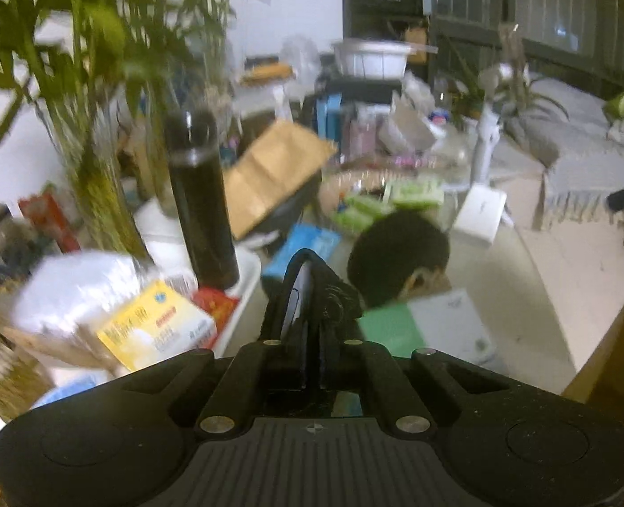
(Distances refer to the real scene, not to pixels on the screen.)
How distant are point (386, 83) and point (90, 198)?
77.1 cm

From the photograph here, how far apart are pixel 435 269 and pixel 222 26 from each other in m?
0.697

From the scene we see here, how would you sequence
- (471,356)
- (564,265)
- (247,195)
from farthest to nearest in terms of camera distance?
(564,265) > (247,195) > (471,356)

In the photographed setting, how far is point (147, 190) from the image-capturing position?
68.4cm

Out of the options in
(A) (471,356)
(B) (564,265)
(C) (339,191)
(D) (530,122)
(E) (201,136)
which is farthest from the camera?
(D) (530,122)

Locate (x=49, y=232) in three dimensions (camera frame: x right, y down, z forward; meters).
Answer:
(-0.568, -0.043, 0.545)

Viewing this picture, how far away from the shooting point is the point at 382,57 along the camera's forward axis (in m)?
0.782

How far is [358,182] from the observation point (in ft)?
2.162

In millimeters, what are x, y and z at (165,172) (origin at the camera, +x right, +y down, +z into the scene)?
(-277, -152, 566)

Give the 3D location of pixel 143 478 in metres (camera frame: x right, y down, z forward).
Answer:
(-0.029, 0.039, 0.041)

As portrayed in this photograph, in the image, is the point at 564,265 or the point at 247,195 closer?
the point at 247,195

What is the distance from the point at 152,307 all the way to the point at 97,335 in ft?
0.259

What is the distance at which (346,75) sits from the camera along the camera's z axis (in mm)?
855

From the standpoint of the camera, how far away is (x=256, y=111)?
2.185 feet

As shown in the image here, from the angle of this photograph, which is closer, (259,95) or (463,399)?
(463,399)

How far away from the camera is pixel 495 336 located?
0.366 meters

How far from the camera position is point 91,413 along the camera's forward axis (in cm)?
5.3

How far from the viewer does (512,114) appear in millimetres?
1592

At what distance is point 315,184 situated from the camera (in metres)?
0.596

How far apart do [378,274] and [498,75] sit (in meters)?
0.460

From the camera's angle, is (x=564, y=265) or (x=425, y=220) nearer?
(x=425, y=220)

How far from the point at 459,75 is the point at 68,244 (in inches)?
75.74

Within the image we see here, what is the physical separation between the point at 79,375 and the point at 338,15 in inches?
58.27
